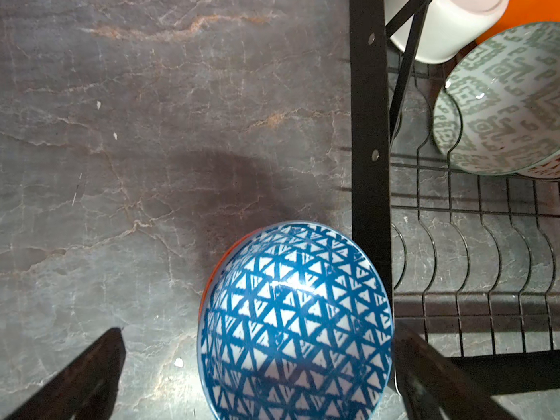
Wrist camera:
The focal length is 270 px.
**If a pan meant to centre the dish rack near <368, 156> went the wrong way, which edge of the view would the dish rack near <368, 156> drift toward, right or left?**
Right.

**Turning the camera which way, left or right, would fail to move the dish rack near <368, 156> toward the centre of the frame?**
Left.

